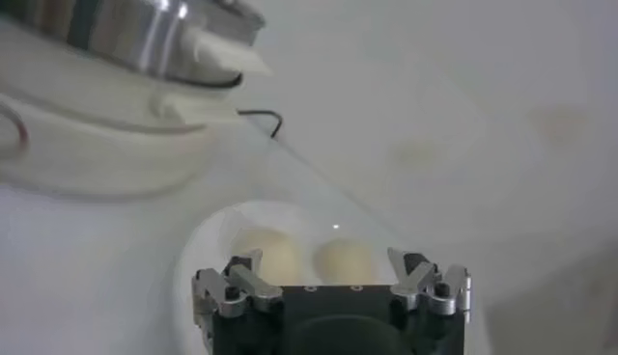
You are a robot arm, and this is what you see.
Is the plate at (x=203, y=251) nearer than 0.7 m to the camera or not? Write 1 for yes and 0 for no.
1
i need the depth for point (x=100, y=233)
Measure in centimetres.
Around 29.2 cm.
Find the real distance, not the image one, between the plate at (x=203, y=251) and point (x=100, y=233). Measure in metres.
Around 0.094 m.
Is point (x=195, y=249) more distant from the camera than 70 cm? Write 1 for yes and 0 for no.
0
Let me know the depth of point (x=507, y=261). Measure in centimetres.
Around 57.2 cm.
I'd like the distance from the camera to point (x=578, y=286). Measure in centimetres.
Around 53.6 cm.
